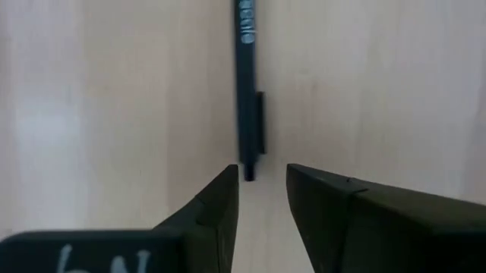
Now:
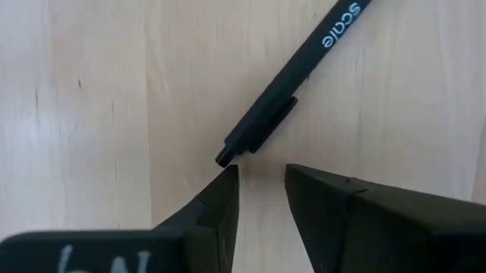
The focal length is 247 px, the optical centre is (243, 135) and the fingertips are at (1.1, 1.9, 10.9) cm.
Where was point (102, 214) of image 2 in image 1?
[119, 213]
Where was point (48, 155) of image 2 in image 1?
[69, 153]
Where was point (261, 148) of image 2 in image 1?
[269, 147]
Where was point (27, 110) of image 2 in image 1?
[51, 110]
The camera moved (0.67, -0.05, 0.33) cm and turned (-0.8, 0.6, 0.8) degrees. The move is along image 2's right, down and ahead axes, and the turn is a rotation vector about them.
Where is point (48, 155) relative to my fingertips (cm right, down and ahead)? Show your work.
In image 1: (69, 153)
Lens distortion: small
With the camera's turn undone = (69, 153) rotated by (0.8, -0.6, -0.8) degrees = (66, 152)
Parallax in x = 66 - 48 = 18 px
Pixels from centre = 66 - 243 = -177 px
Depth = (focal length * move right - pixels from centre * move ahead) / parallax = (247 * 0.67 - (-177) * 0.33) / 18 = (165.49 - (-58.41)) / 18 = 223.9 / 18 = 12.4 cm
Right of the camera = (x - centre x) * depth / focal length = (48 - 243) * 12.4 / 247 = -9.8 cm
Down from the camera = (y - centre y) * depth / focal length = (155 - 135) * 12.4 / 247 = 1.0 cm
From the fingertips = (right, down, depth) - fingertips = (-9.8, 1.0, 12.4) - (1.1, 1.9, 10.9) = (-10.9, -0.9, 1.5) cm
If I closed now, would that point be between the fingertips? no
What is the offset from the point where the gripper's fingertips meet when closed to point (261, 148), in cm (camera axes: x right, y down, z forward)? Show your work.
In image 1: (269, 147)
Lens distortion: small
With the camera's turn undone = (269, 147) rotated by (0.8, -0.6, -0.8) degrees = (267, 143)
Parallax in x = 267 - 261 = 6 px, too small to triangulate
Estimated depth: about 10.8 cm
Right of the camera = (x - centre x) * depth / focal length = (261 - 243) * 10.8 / 247 = 0.8 cm
Down from the camera = (y - centre y) * depth / focal length = (148 - 135) * 10.8 / 247 = 0.6 cm
From the fingertips = (right, down, depth) - fingertips = (0.8, 0.6, 10.8) - (1.1, 1.9, 10.9) = (-0.3, -1.3, -0.1) cm
If I closed now, would that point be between the fingertips? maybe
